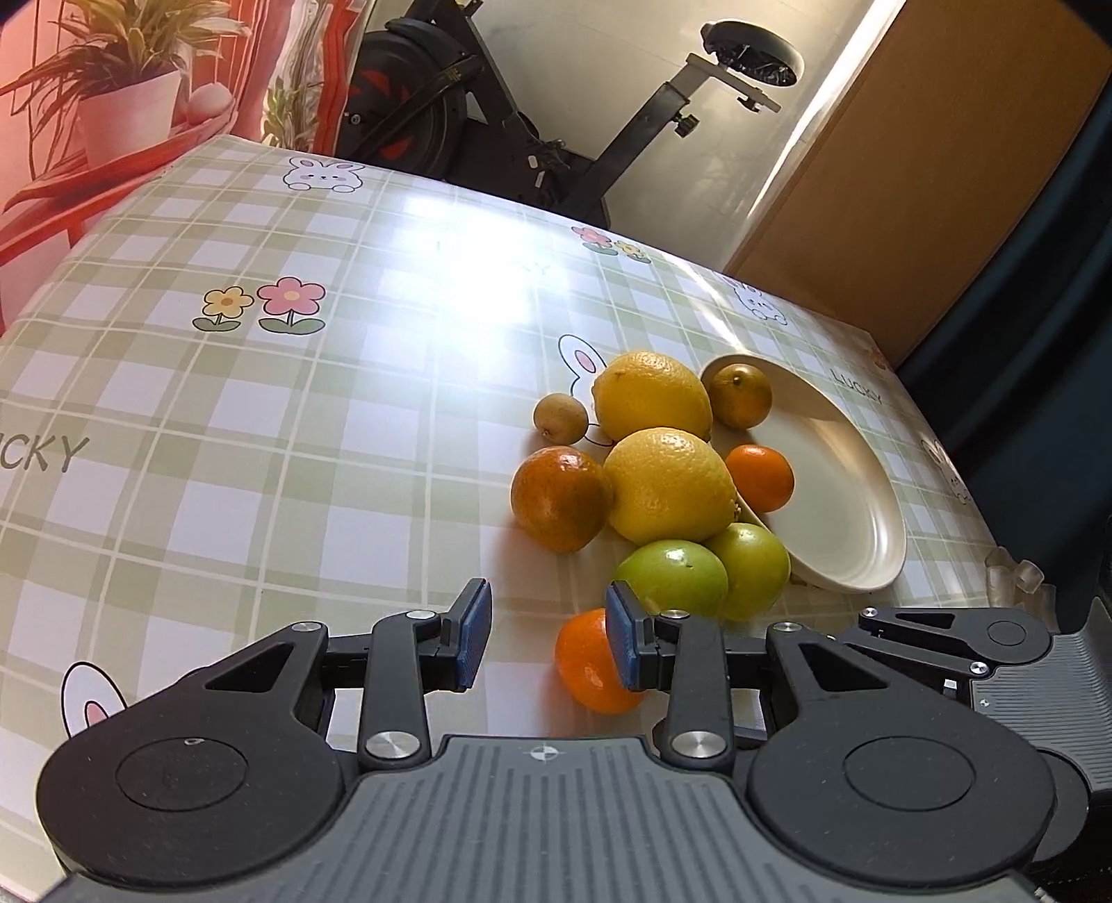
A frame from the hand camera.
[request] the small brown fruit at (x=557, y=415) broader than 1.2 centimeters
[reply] Yep.
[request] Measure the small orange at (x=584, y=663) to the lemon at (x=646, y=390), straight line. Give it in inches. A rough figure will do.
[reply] 5 inches.
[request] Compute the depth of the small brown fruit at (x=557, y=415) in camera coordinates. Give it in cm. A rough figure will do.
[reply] 25 centimeters.
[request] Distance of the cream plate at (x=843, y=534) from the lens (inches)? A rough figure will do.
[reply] 12 inches.
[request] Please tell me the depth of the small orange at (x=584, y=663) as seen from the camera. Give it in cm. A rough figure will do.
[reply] 17 centimeters.
